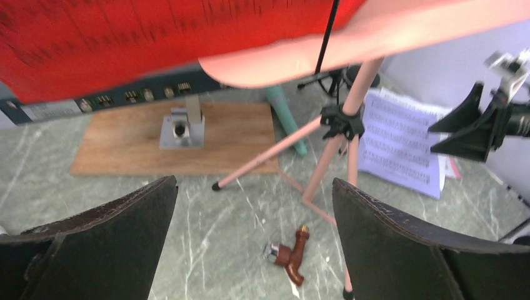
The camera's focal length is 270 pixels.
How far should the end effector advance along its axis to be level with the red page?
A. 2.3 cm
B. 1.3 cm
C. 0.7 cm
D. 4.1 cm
D
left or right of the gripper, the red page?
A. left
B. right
A
